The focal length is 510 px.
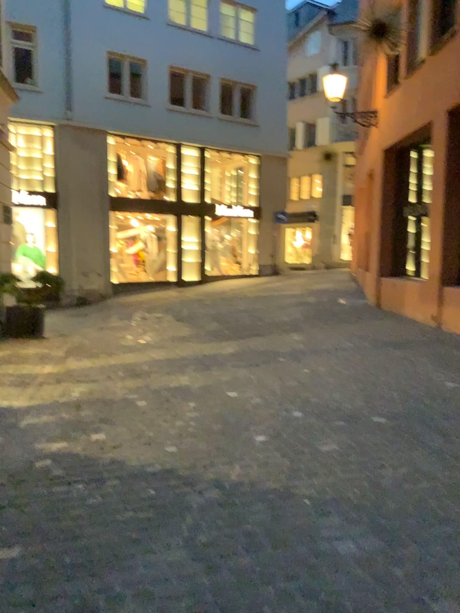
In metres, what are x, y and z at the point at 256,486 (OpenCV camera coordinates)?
(0.14, 0.98, 2.69)

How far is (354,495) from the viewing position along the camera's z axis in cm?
254

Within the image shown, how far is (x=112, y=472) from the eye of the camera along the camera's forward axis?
293 centimetres

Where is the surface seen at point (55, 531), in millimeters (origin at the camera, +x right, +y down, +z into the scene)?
(-797, 1063, 2334)

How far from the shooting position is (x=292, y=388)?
4.59 m

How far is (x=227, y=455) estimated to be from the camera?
3111 mm

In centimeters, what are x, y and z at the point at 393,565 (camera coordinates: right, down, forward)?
(64, 104, 199)

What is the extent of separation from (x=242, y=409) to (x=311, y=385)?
2.93 ft

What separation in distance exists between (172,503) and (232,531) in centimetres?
42

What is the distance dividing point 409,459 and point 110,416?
2206 millimetres

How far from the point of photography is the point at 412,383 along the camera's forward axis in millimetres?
4496

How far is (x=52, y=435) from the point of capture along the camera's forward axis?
11.7 feet

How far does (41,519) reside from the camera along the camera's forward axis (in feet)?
8.00

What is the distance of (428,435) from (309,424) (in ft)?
2.58

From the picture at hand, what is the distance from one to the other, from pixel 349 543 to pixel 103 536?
3.54 ft

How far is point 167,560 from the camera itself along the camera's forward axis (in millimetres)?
2082

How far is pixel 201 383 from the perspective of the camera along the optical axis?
16.1 feet
